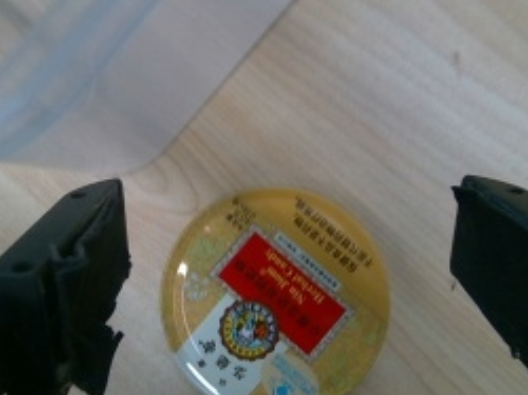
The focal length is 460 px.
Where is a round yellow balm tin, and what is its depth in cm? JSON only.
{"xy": [277, 298], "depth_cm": 13.8}
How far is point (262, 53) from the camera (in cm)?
16.8
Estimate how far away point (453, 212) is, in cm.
16.0
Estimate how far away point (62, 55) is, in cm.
17.1
